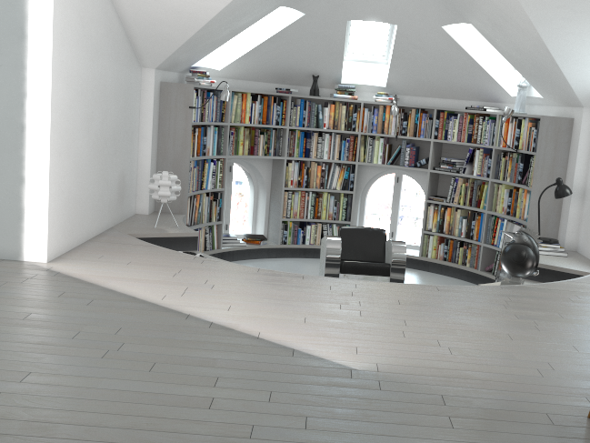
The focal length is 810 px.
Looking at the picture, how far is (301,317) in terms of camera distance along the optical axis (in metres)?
4.89

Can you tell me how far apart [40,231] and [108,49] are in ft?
6.35

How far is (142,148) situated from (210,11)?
6.23 ft

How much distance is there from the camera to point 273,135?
32.9 ft

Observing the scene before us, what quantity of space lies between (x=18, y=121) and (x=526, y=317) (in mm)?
3720

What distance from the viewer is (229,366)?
12.8 ft

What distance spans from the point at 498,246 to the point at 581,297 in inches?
126

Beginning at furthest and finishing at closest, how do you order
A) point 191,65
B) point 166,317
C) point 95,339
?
point 191,65
point 166,317
point 95,339

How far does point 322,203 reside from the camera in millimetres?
10343

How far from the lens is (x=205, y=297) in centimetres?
518

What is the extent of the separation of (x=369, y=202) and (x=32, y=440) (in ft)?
103

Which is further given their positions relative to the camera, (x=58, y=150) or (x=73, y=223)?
(x=73, y=223)

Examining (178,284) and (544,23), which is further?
(544,23)

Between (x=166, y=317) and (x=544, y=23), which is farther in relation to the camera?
(x=544, y=23)

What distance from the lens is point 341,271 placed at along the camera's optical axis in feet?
26.5

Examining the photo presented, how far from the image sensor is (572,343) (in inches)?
187

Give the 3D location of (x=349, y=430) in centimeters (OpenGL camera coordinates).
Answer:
(22, -84, -322)

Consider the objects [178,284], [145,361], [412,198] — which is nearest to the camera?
[145,361]

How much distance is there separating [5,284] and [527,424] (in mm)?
3350

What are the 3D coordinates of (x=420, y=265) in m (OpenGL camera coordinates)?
(1.60, -0.56, -10.17)

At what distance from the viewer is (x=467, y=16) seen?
26.8 feet

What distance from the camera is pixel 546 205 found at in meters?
8.47

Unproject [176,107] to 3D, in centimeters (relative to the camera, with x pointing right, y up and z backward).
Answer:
(-123, 118, -852)
